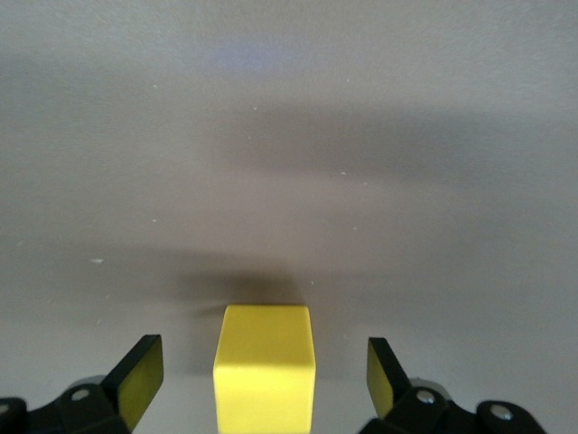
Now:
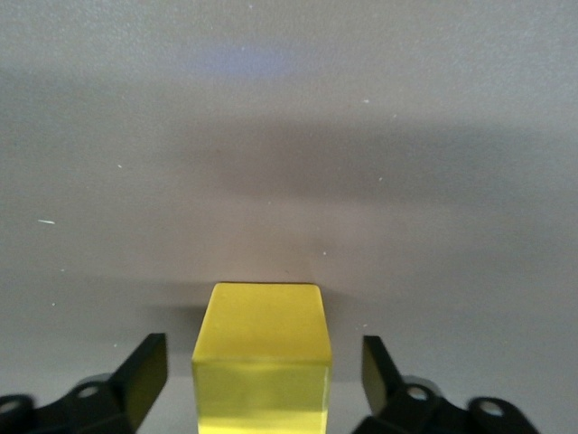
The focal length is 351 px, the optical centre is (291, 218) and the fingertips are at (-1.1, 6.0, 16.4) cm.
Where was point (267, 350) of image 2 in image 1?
[267, 363]
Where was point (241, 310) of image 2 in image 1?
[247, 329]
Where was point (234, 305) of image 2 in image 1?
[241, 324]
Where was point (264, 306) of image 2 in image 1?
[265, 324]
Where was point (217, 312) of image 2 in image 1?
[229, 330]
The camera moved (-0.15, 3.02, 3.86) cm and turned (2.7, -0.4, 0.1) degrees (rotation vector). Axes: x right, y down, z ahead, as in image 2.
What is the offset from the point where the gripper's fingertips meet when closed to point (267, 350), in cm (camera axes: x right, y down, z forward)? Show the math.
Same point in image 1: (267, 363)
Lens distortion: small
With the camera's turn undone = (267, 363) rotated by (-2.7, 0.4, -0.1) degrees = (269, 383)
Disparity in y = 383 - 350 = 33 px
Pixels from centre = 383 - 218 = 165 px
Depth = (focal length * move down - pixels from centre * move ahead) / disparity = (351 * 3.02 - 165 * 3.86) / 33 = (1060.02 - 636.9) / 33 = 423.12 / 33 = 12.8 cm
Right of the camera = (x - centre x) * depth / focal length = (267 - 291) * 12.8 / 351 = -0.9 cm
Down from the camera = (y - centre y) * depth / focal length = (350 - 218) * 12.8 / 351 = 4.8 cm
From the fingertips = (right, down, depth) - fingertips = (-0.9, 4.8, 12.8) - (-1.1, 6.0, 16.4) = (0.2, -1.2, -3.6) cm
Between the fingers? maybe
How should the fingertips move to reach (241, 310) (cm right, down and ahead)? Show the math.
Same point in image 1: (247, 329)
Lens distortion: small
With the camera's turn undone = (247, 329) rotated by (-2.7, 0.4, -0.1) degrees = (249, 347)
Disparity in y = 347 - 310 = 37 px
Pixels from centre = 347 - 218 = 129 px
Depth = (focal length * move down - pixels from centre * move ahead) / disparity = (351 * 3.02 - 129 * 3.86) / 37 = (1060.02 - 497.94) / 37 = 562.08 / 37 = 15.2 cm
Right of the camera = (x - centre x) * depth / focal length = (241 - 291) * 15.2 / 351 = -2.2 cm
Down from the camera = (y - centre y) * depth / focal length = (310 - 218) * 15.2 / 351 = 4.0 cm
From the fingertips = (right, down, depth) - fingertips = (-2.2, 4.0, 15.2) - (-1.1, 6.0, 16.4) = (-1.1, -2.0, -1.2) cm
Between the fingers? no
